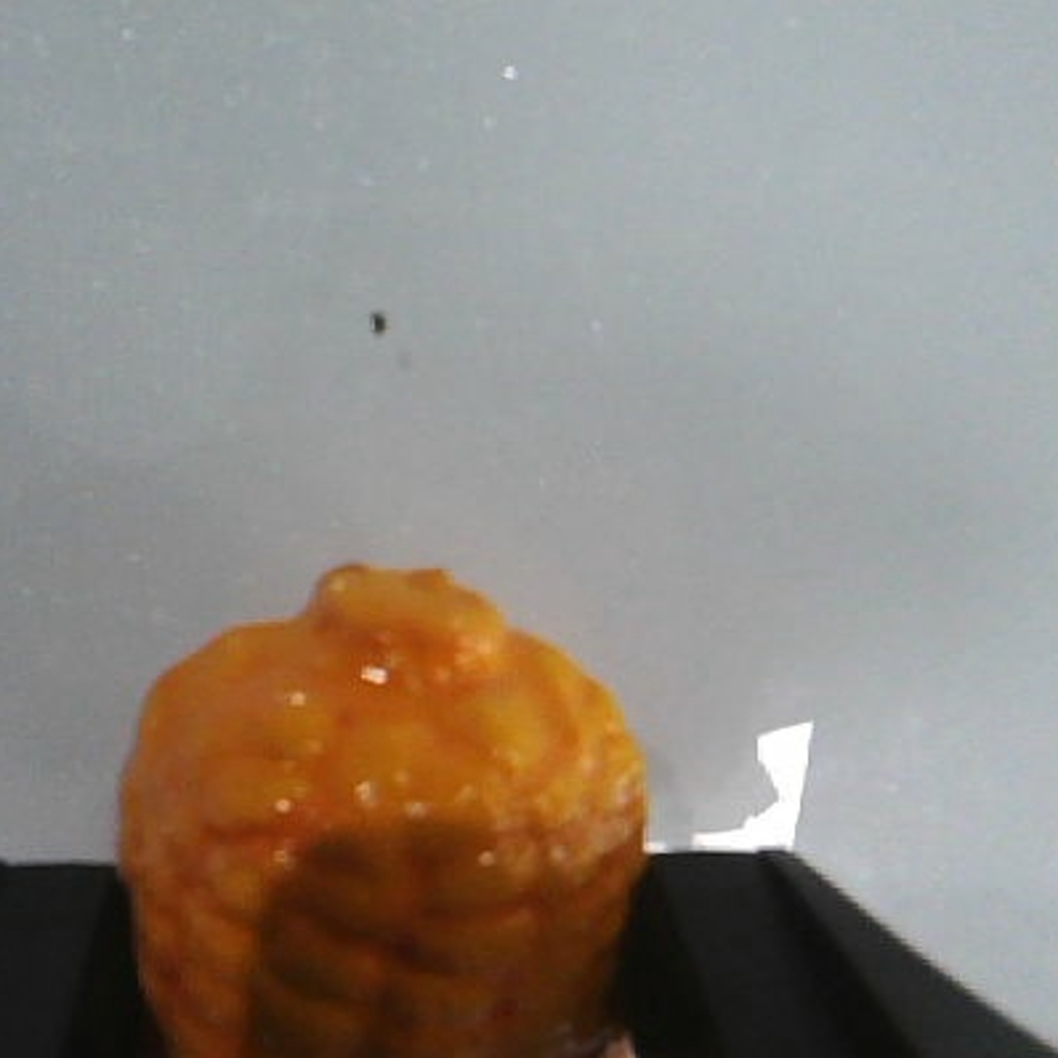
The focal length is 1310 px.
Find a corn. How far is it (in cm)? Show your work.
Position in the image: (384, 804)
Edge pixels: (136, 917), (620, 921)
Size in the image = √((620 − 136)² + (921 − 917)²) = 484 px
Actual size ≈ 3.8 cm
Distance from the camera = focal length × actual size / size in the image = 1310 × 3.8 / 484 = 10.3 cm
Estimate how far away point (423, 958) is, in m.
0.096
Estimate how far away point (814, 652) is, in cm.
13.5
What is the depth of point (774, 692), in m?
0.136
